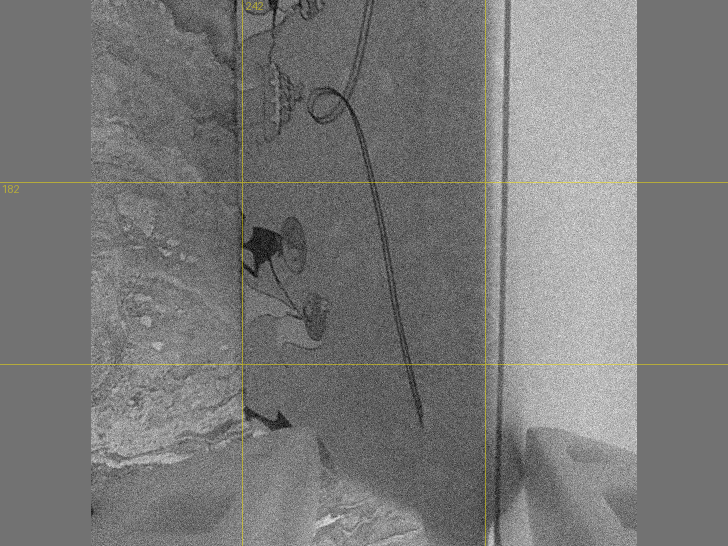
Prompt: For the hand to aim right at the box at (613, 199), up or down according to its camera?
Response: up

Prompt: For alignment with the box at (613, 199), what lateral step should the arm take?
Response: 4.2 cm to the right

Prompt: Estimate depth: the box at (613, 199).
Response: 11.7 cm

